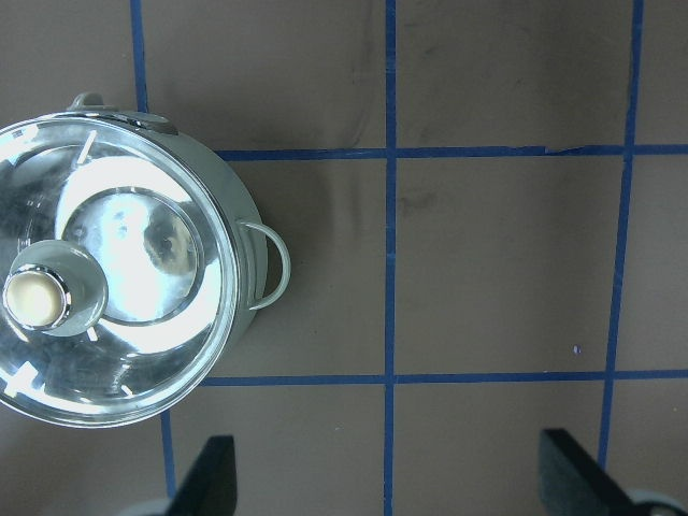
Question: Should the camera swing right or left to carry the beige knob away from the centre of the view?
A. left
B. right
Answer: B

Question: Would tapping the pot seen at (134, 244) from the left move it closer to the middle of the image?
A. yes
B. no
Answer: A

